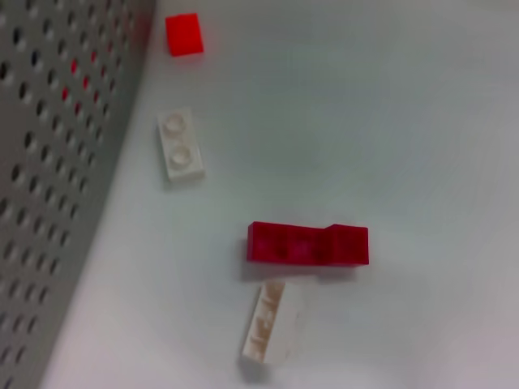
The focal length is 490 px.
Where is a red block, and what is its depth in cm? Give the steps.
Location: (182, 27)
Edge pixels: (167, 37), (200, 32)
Size in the image = √((200 − 167)² + (37 − 32)²) = 33 px
Real size ≈ 1.6 cm
Distance from the camera = focal length × real size / size in the image = 490 × 1.6 / 33 = 23.8 cm
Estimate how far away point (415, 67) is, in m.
0.237
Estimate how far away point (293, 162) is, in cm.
22.4
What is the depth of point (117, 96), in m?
0.199
